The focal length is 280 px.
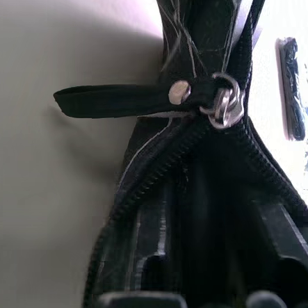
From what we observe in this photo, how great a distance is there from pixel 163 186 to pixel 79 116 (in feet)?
0.148

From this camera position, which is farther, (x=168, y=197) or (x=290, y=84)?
(x=290, y=84)

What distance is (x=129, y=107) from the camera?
0.080 meters

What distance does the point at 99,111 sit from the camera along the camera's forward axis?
90 mm

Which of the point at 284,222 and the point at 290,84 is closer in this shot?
the point at 284,222

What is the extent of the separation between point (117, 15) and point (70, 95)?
0.079 m

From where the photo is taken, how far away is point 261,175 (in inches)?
2.55

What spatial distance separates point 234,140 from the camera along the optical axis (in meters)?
0.065

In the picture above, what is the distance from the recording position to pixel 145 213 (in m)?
0.062

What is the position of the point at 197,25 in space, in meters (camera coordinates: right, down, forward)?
(0.012, -0.035, 0.074)

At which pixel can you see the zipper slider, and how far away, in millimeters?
(220,107), 65 millimeters

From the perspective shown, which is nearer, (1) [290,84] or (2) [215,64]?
(2) [215,64]

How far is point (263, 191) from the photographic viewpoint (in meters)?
0.065

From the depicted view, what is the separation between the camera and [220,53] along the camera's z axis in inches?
2.76

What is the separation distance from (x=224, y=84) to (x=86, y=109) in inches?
1.91

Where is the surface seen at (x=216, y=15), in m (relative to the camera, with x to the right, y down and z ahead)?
(0.016, -0.036, 0.070)

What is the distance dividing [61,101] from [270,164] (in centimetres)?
7.1

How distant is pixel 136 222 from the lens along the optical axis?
0.061 metres
